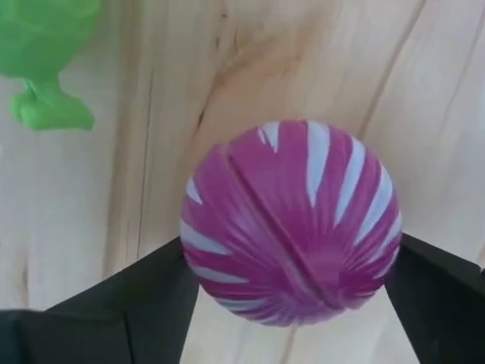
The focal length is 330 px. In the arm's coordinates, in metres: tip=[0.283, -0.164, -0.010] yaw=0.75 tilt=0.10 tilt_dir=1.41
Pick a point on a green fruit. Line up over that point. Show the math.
Green fruit: pixel (18, 38)
Where the gripper would land: (290, 239)
Gap right in the image ≈ -0.056 m
Gap up in the image ≈ 0.057 m
Image right, in the arm's axes = (cos(yaw), sin(yaw)) = (cos(0.75), sin(0.75)) = (0.732, 0.682)
Image up, in the arm's axes = (-sin(yaw), cos(yaw)) = (-0.682, 0.732)
Move = gap right × image right + gap up × image up = -0.056 × (0.732, 0.682) + 0.057 × (-0.682, 0.732) = (-0.080, 0.004) m
Goal = tip + move = (0.283, -0.164) + (-0.080, 0.004) = (0.203, -0.160) m
Distance to move = √((-0.080)² + 0.004²) = 0.080 m
Already lined up (within 0.02 m)? 0.080 ≥ 0.02, so no
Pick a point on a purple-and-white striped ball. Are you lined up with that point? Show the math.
Purple-and-white striped ball: pixel (292, 216)
Where the gripper would land: (290, 239)
Gap right in the image ≈ -0.006 m
Gap up in the image ≈ 0.022 m
Image right, in the arm's axes = (cos(yaw), sin(yaw)) = (cos(0.75), sin(0.75)) = (0.732, 0.682)
Image up, in the arm's axes = (-sin(yaw), cos(yaw)) = (-0.682, 0.732)
Move = gap right × image right + gap up × image up = -0.006 × (0.732, 0.682) + 0.022 × (-0.682, 0.732) = (-0.019, 0.012) m
Goal = tip + move = (0.283, -0.164) + (-0.019, 0.012) = (0.264, -0.152) m
Distance to move = √((-0.019)² + 0.012²) = 0.022 m
Lined up (within 0.02 m)? 0.022 ≥ 0.02, so no
